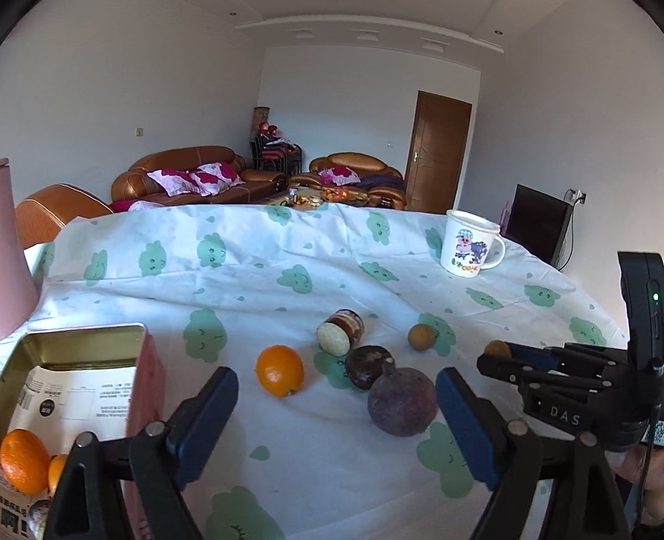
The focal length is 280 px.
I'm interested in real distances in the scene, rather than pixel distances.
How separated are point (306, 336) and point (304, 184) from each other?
11.128 feet

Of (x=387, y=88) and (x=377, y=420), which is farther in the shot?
(x=387, y=88)

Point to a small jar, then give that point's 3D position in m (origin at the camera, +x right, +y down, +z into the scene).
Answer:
(340, 336), at (0.007, 0.055, 0.230)

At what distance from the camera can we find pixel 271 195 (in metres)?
3.199

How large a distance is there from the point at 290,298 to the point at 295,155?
164.42 inches

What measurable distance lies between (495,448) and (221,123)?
421.5 cm

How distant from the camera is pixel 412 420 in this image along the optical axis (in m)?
0.152

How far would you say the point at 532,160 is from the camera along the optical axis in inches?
76.90

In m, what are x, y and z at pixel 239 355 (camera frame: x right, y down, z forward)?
(-0.080, 0.072, 0.224)

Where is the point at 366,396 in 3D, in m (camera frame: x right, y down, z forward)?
(0.027, 0.098, 0.201)

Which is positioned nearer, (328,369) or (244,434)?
(244,434)

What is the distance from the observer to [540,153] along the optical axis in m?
1.795

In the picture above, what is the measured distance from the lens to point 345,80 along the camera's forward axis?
12.184 feet

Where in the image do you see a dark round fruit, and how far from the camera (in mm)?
(369,366), 204 mm

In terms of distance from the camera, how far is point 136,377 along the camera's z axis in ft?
0.419

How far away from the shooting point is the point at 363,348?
0.721 ft

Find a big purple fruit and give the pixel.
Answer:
(403, 402)

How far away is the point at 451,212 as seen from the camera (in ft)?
1.489

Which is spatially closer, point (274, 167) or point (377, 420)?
point (377, 420)

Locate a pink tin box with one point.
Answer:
(6,394)

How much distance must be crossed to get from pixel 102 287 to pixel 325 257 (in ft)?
1.073
